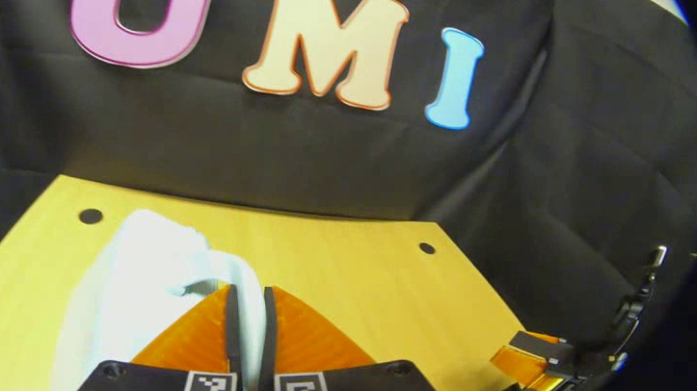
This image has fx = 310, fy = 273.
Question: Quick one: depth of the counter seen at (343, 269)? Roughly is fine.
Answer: 62 centimetres

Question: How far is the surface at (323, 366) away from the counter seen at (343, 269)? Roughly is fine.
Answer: 55 centimetres

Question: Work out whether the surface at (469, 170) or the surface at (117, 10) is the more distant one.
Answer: The surface at (469, 170)

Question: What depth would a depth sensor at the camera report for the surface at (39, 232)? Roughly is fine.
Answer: 33 centimetres

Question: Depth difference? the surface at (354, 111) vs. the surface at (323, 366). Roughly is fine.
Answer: 56 centimetres

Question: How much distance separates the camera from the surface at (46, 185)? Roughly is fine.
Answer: 45 centimetres

